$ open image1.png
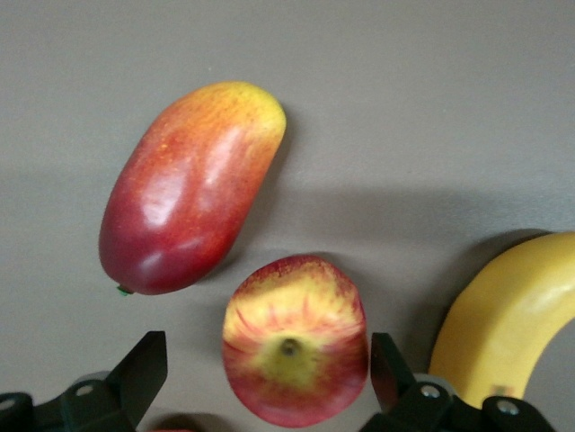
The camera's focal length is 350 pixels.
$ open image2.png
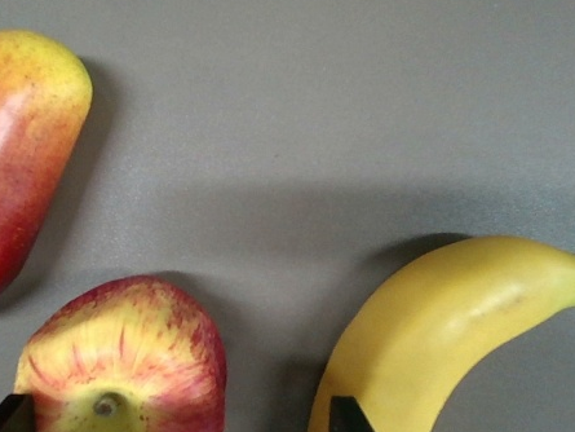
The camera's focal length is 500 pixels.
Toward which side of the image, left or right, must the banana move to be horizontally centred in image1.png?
left
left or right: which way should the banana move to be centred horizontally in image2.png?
left
